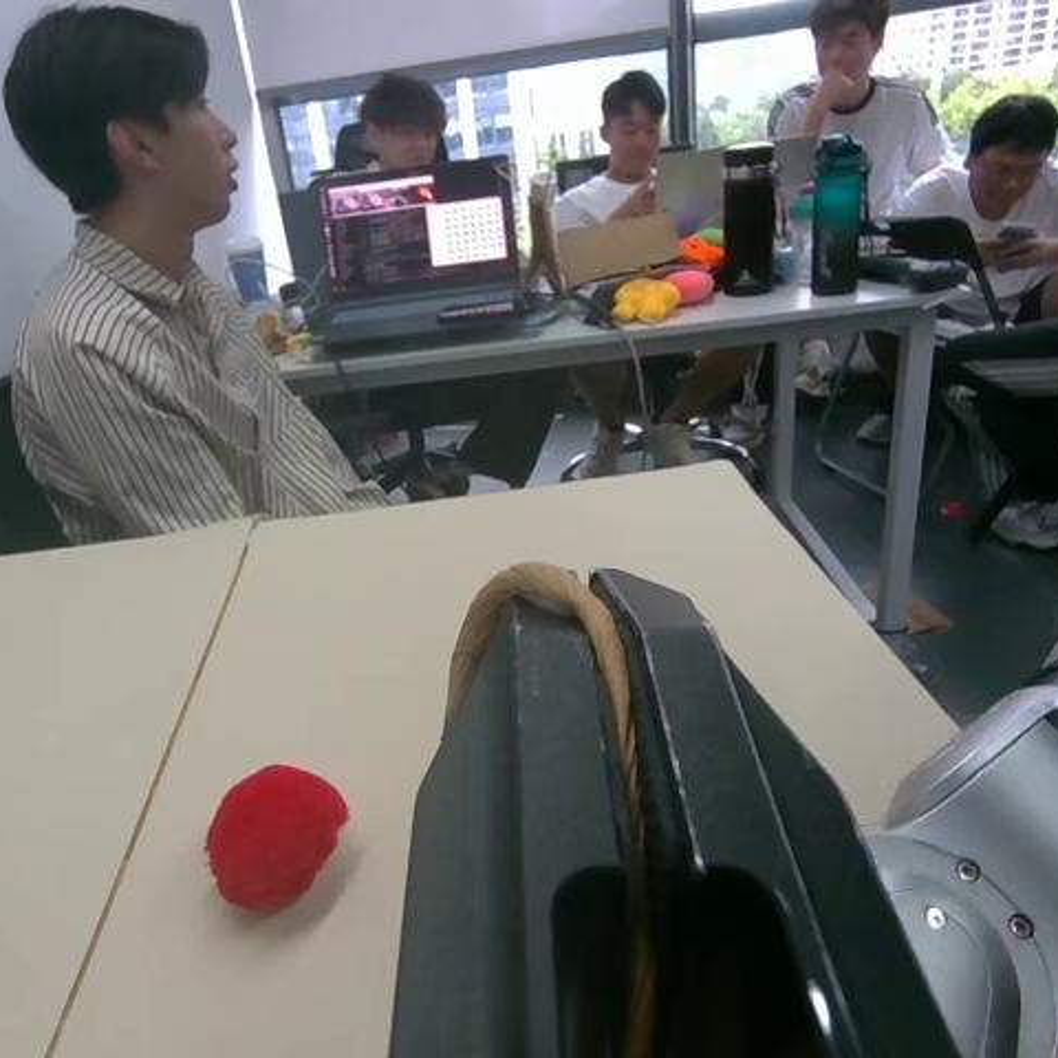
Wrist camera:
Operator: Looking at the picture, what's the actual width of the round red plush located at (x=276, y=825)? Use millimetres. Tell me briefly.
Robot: Around 52mm across.
